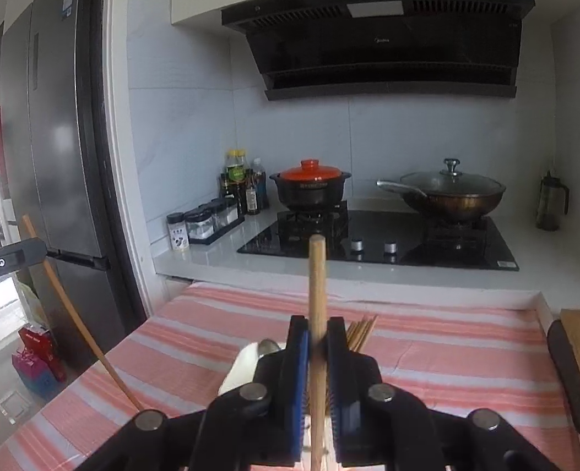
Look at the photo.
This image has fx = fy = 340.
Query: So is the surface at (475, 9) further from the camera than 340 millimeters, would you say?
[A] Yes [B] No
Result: [A]
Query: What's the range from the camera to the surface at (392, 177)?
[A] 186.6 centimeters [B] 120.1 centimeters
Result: [B]
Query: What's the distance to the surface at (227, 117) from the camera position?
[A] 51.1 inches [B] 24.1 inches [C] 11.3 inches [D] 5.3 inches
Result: [A]
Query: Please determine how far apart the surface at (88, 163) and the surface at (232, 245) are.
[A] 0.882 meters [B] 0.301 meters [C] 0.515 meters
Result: [C]
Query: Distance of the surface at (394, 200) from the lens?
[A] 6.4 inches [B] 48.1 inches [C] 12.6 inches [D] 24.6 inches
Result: [B]
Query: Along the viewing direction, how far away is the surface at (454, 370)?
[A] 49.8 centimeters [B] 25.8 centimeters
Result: [A]
